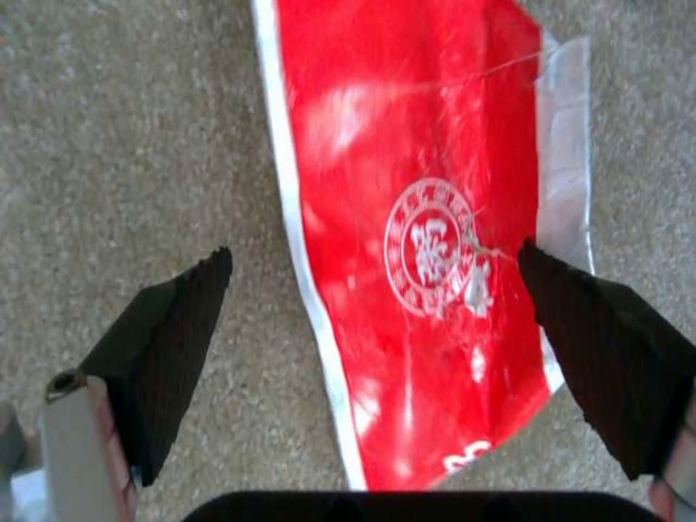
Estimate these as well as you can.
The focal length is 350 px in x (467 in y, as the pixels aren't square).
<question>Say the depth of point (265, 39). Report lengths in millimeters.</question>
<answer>Somewhere near 133 mm.</answer>
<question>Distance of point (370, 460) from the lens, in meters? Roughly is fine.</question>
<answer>Looks like 0.15 m.</answer>
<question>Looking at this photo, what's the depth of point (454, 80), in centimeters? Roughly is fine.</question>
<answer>15 cm from the camera.</answer>
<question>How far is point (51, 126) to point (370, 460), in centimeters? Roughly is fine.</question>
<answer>15 cm or so.</answer>
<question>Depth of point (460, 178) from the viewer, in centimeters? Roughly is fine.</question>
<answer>Approximately 15 cm.</answer>
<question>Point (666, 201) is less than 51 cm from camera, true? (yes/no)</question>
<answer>Yes.</answer>
